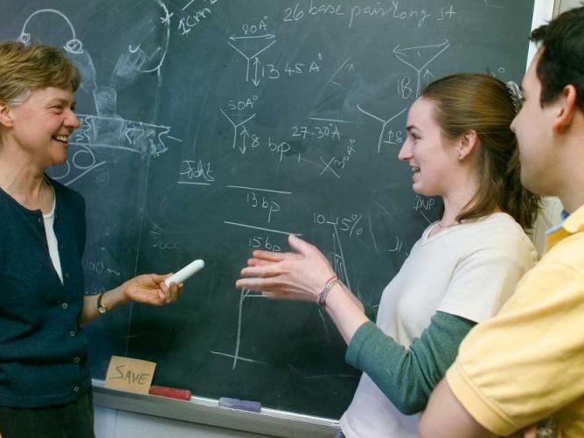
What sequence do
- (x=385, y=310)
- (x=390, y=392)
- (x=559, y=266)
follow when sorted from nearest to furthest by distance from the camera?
1. (x=559, y=266)
2. (x=390, y=392)
3. (x=385, y=310)

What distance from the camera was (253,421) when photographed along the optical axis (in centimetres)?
182

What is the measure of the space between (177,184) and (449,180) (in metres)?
0.89

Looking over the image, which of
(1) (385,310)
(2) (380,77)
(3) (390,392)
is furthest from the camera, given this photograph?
(2) (380,77)

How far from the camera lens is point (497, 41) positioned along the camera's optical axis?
1718 mm

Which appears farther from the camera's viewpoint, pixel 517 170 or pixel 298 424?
pixel 298 424

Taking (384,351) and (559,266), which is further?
(384,351)

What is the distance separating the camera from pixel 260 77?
185cm

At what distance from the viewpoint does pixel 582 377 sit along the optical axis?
0.78 m

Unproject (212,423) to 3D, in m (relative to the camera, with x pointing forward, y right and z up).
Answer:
(1.85, -0.25, -0.63)

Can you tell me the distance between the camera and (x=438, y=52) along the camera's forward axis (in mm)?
1746

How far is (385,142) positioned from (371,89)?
163 mm

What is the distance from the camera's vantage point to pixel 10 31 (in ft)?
6.66

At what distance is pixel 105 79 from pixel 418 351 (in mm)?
1362

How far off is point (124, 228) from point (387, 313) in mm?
952

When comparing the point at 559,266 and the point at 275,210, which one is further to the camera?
the point at 275,210

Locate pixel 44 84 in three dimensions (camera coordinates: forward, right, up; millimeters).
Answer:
(1593, -645, 350)

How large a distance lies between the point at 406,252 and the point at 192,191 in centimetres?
68

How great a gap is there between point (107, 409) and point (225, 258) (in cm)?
63

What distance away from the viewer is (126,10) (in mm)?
1936

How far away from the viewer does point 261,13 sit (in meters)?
1.85

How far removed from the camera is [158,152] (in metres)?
1.92

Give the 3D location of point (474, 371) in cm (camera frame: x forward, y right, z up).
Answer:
(83, 25, -21)
